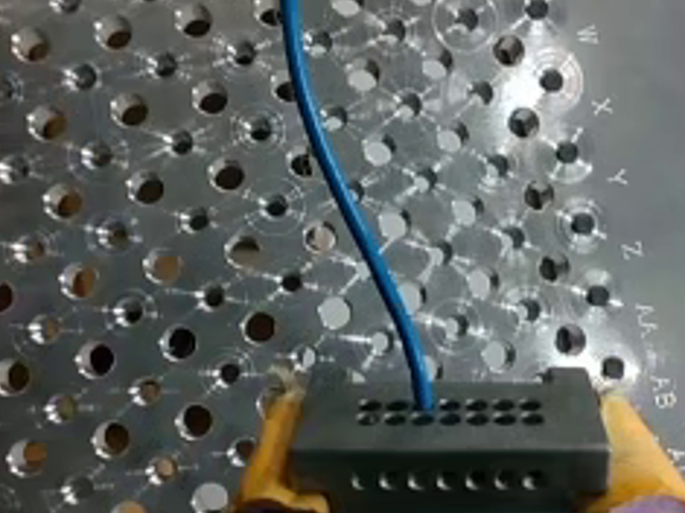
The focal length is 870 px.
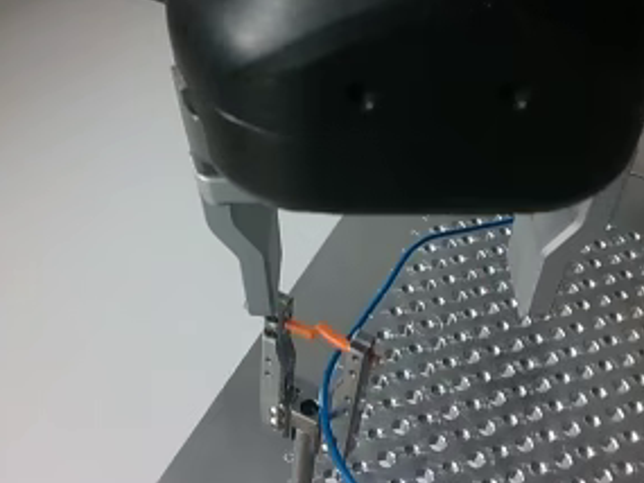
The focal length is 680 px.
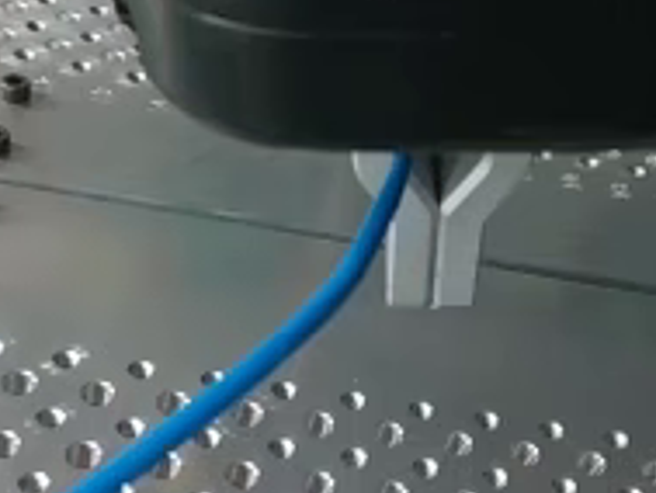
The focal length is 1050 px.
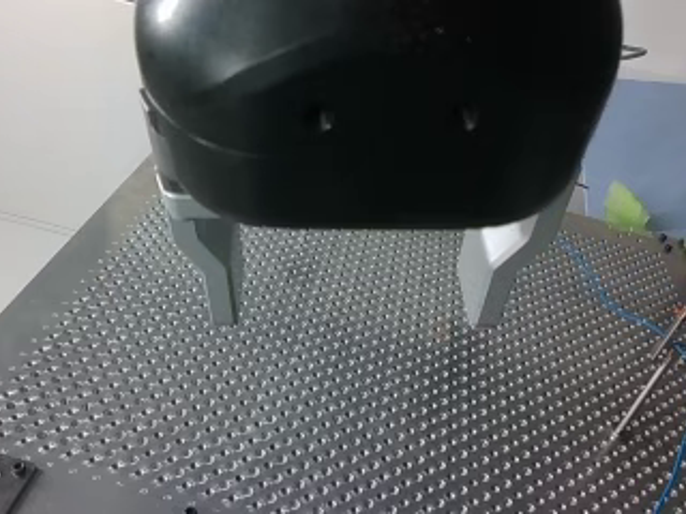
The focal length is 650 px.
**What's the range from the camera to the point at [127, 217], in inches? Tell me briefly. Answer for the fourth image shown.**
Measured from the camera, the point at [127, 217] is 32.0 inches away.

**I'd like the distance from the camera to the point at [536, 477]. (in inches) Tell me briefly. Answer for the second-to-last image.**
Relative to the camera, the point at [536, 477] sits at a depth of 11.6 inches.

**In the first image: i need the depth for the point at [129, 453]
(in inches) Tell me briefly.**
The estimated depth of the point at [129, 453] from the camera is 8.8 inches.

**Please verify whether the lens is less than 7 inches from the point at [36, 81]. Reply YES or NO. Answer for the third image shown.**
NO

